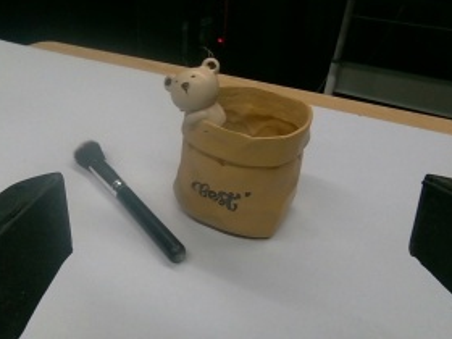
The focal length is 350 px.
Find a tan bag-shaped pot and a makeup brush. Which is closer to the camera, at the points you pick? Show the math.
Tan bag-shaped pot: pixel (242, 157), depth ≈ 19.2 cm
Makeup brush: pixel (91, 159), depth ≈ 28.2 cm
Depths: 19.2 < 28.2
Closer to the camera: tan bag-shaped pot
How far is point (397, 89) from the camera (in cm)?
150.8
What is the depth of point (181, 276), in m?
0.205
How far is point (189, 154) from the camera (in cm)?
21.4
